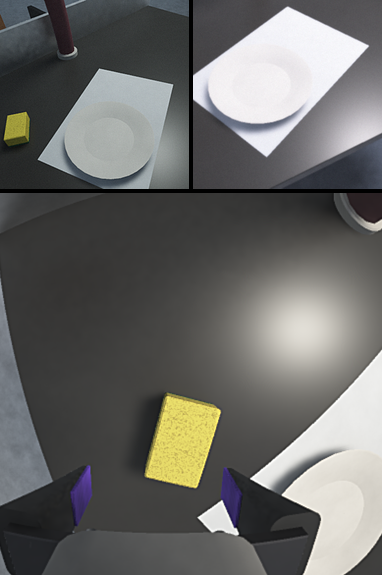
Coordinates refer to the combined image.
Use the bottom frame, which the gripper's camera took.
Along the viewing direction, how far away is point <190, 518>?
32.4 centimeters
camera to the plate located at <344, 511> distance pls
34.7 centimeters
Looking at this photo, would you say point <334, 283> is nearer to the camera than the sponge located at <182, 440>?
no
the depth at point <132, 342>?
29.9 centimeters
